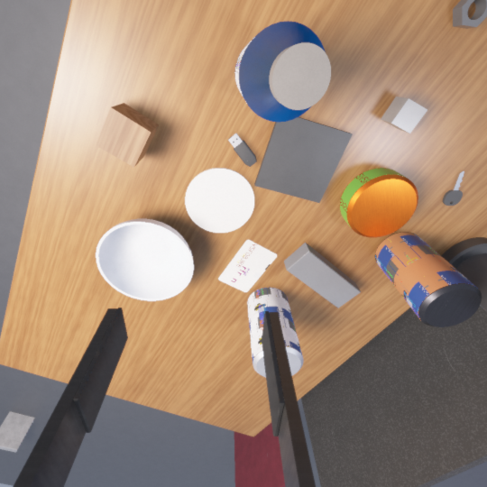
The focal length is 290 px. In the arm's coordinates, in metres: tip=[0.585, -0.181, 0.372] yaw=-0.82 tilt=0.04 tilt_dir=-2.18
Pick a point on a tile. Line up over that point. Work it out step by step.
Tile: at (301, 158)
Going straight down, the gripper lands at: (217, 141)
Offset right in the picture ≈ 0.102 m
Offset up in the picture ≈ -0.015 m
Picture right, in the arm's axes = (cos(yaw), sin(yaw)) = (cos(-0.82), sin(-0.82)) = (0.682, -0.731)
Picture up, in the arm's axes = (-sin(yaw), cos(yaw)) = (0.731, 0.682)
Move = offset right · picture right + offset up · picture up = 0.102 · (0.682, -0.731) + (-0.015) · (0.731, 0.682) = (0.059, -0.085) m
New position = tip + move = (0.585, -0.181) + (0.059, -0.085) = (0.644, -0.266) m
Distance to move = √(0.059² + (-0.085)²) = 0.103 m
Already lined up (within 0.02 m)? 0.103 ≥ 0.02, so no
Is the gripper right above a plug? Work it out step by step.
Plug: at (243, 150)
Going straight down, the gripper lands at: (217, 141)
Offset right in the picture ≈ 0.031 m
Offset up in the picture ≈ -0.007 m
Picture right, in the arm's axes = (cos(yaw), sin(yaw)) = (cos(-0.82), sin(-0.82)) = (0.682, -0.731)
Picture up, in the arm's axes = (-sin(yaw), cos(yaw)) = (0.731, 0.682)
Move = offset right · picture right + offset up · picture up = 0.031 · (0.682, -0.731) + (-0.007) · (0.731, 0.682) = (0.016, -0.027) m
New position = tip + move = (0.585, -0.181) + (0.016, -0.027) = (0.601, -0.208) m
Distance to move = √(0.016² + (-0.027)²) = 0.031 m
Lined up (within 0.02 m)? 0.031 ≥ 0.02, so no
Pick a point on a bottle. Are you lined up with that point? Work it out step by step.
Bottle: at (288, 74)
Going straight down, the gripper lands at: (217, 141)
Offset right in the picture ≈ 0.041 m
Offset up in the picture ≈ 0.074 m
Picture right, in the arm's axes = (cos(yaw), sin(yaw)) = (cos(-0.82), sin(-0.82)) = (0.682, -0.731)
Picture up, in the arm's axes = (-sin(yaw), cos(yaw)) = (0.731, 0.682)
Move = offset right · picture right + offset up · picture up = 0.041 · (0.682, -0.731) + 0.074 · (0.731, 0.682) = (0.082, 0.020) m
New position = tip + move = (0.585, -0.181) + (0.082, 0.020) = (0.667, -0.161) m
Distance to move = √(0.082² + 0.020²) = 0.084 m
Lined up (within 0.02 m)? 0.084 ≥ 0.02, so no
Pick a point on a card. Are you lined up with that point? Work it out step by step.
Card: at (247, 266)
Going straight down, the gripper lands at: (217, 141)
Offset right in the picture ≈ 0.047 m
Offset up in the picture ≈ -0.182 m
Picture right, in the arm's axes = (cos(yaw), sin(yaw)) = (cos(-0.82), sin(-0.82)) = (0.682, -0.731)
Picture up, in the arm's axes = (-sin(yaw), cos(yaw)) = (0.731, 0.682)
Move = offset right · picture right + offset up · picture up = 0.047 · (0.682, -0.731) + (-0.182) · (0.731, 0.682) = (-0.101, -0.158) m
New position = tip + move = (0.585, -0.181) + (-0.101, -0.158) = (0.484, -0.339) m
Distance to move = √((-0.101)² + (-0.158)²) = 0.188 m
Lined up (within 0.02 m)? 0.188 ≥ 0.02, so no
